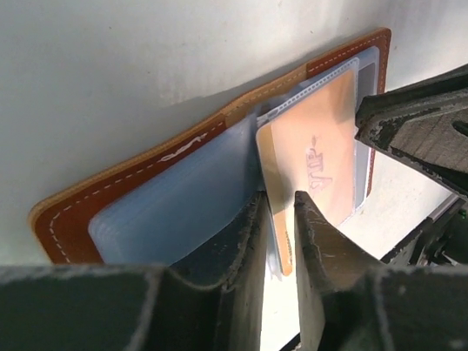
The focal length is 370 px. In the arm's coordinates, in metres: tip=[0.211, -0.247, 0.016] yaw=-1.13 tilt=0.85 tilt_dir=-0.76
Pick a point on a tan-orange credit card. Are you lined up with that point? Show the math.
Tan-orange credit card: pixel (305, 144)
Where the gripper would land if lowered vertically: (274, 196)
Offset right in the image ≈ 0.019 m
Offset up in the image ≈ 0.015 m
Image right, in the arm's axes = (cos(yaw), sin(yaw)) = (cos(-1.13), sin(-1.13)) = (0.427, -0.904)
Image up, in the arm's axes = (-sin(yaw), cos(yaw)) = (0.904, 0.427)
Move = offset right × image right + offset up × image up = 0.019 × (0.427, -0.904) + 0.015 × (0.904, 0.427) = (0.022, -0.011) m
Goal = tip + move = (0.211, -0.247) + (0.022, -0.011) = (0.233, -0.258) m
Distance to move = √(0.022² + (-0.011)²) = 0.025 m
Lined up (within 0.02 m)? 0.025 ≥ 0.02, so no
